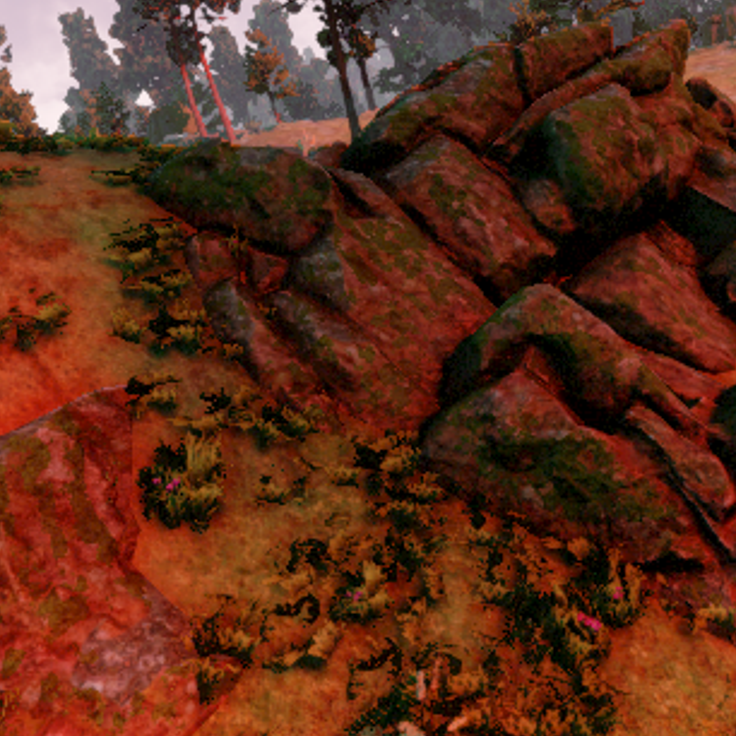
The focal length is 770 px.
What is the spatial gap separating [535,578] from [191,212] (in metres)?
5.51

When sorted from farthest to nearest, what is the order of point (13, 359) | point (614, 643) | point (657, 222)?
1. point (657, 222)
2. point (13, 359)
3. point (614, 643)

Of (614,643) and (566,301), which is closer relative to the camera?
(614,643)

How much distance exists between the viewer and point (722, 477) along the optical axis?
6450 millimetres

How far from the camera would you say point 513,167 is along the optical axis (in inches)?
399

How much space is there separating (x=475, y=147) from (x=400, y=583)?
6.22 metres

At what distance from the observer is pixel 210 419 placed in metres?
6.91

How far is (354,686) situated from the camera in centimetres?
571

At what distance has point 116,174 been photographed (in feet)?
30.8

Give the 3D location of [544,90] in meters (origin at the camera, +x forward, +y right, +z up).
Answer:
(11.01, 2.67, 4.22)

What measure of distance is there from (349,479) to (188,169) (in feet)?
14.4

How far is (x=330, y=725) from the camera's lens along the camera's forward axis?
219 inches

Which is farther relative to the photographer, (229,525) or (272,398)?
(272,398)

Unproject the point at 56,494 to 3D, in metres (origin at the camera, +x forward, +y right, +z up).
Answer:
(5.89, -2.22, -0.86)

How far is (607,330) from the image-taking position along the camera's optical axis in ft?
23.8

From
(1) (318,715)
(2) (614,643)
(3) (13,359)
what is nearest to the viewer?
(1) (318,715)

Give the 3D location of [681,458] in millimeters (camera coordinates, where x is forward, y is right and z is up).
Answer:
(6516, 2677, -736)

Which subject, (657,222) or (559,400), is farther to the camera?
(657,222)

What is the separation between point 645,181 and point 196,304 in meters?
6.09

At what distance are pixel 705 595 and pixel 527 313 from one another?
2846 millimetres

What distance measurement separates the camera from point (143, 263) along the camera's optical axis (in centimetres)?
795

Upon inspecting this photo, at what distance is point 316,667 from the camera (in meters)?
5.82

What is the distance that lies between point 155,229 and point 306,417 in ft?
9.24
